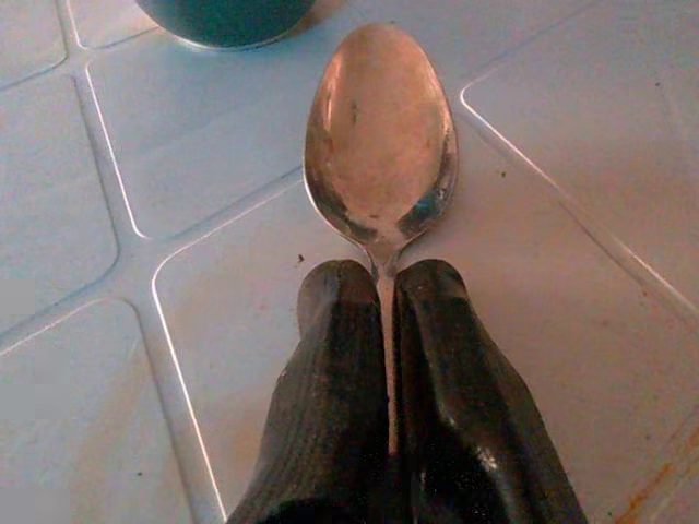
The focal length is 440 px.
Query: What is the distance between the camera and the spoon at (379, 138), in cm?
Result: Roughly 12.1 cm.
Query: Determine the distance from the point at (360, 278) to the point at (410, 282). In cm, please.
Result: roughly 1.0 cm
Query: Quick one: depth of the point at (410, 282), in cm?
Result: 8.6 cm or so.
Query: I want to know how far the point at (222, 456) is from the camera. In cm, please.
Result: Approximately 9.0 cm.
